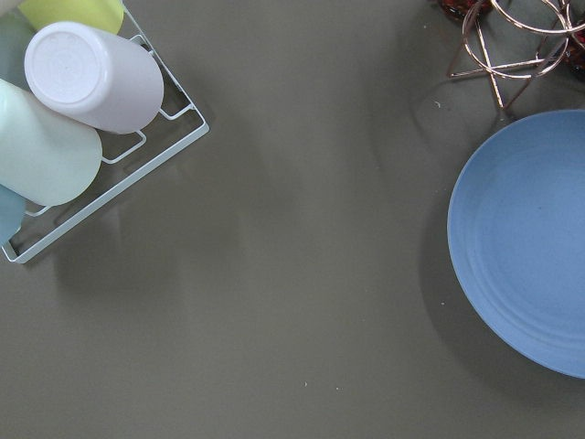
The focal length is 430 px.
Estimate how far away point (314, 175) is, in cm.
40.7
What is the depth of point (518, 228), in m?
0.380
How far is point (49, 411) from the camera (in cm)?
38.0
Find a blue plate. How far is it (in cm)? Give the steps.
Pixel: (530, 248)
Endpoints: (515, 121), (515, 349)
Span in the image = 349 - 121 = 228 px
Actual span ≈ 19.5 cm
Depth = focal length · actual span / span in the image = 430 · 19.5 / 228 = 36.8 cm
